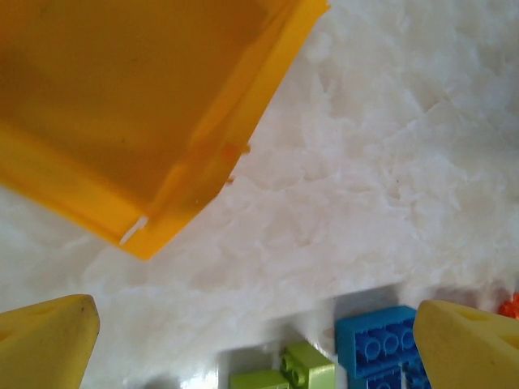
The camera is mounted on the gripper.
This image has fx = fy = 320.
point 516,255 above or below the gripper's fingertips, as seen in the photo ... above
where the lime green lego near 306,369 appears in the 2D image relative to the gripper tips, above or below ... below
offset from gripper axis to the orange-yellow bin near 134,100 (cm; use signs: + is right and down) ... (-6.9, -4.2)
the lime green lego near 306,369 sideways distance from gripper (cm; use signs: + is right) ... 3.0
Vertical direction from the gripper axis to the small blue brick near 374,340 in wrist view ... down
